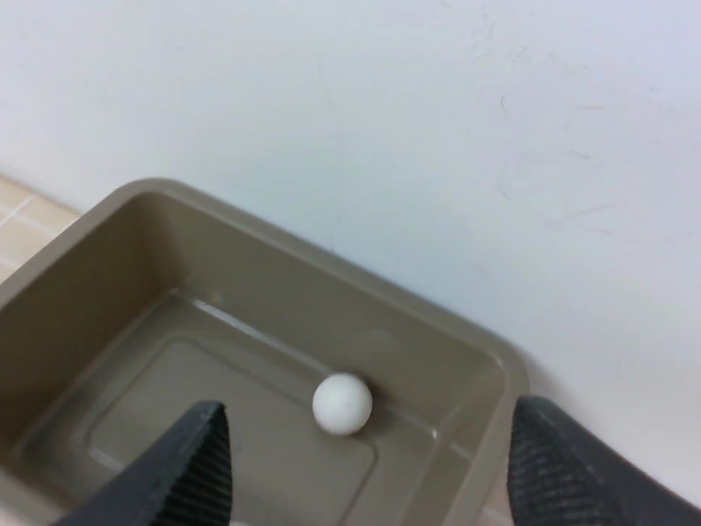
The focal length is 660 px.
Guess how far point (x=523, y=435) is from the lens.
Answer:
10.9 cm
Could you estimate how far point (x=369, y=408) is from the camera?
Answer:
46.0 cm
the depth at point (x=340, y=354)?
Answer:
48.2 cm
